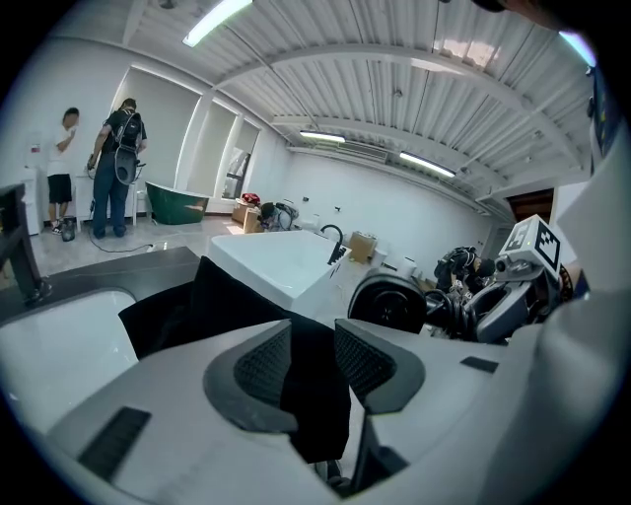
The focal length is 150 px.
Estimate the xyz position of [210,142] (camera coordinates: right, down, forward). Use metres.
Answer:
(-2.297, -2.390, 2.506)

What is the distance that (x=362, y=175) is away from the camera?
4028mm

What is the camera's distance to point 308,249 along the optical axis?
6.135 ft

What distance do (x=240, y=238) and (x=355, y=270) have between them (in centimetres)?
259.8

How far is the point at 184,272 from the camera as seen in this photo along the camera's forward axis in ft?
0.928

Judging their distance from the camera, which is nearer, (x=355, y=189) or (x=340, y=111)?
(x=340, y=111)

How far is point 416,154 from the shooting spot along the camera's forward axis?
2.731 meters

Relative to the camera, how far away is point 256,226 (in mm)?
2932

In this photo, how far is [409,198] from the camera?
11.918 feet

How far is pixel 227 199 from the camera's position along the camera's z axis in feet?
11.930

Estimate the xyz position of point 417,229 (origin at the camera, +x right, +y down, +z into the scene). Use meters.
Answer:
(2.954, -0.551, 3.671)

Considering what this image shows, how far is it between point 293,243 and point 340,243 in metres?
0.599

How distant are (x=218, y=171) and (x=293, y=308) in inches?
155.99

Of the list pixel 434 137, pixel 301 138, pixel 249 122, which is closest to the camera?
pixel 434 137

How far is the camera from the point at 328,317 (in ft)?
4.834

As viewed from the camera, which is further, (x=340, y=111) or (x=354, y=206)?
(x=354, y=206)

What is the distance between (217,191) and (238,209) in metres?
0.762
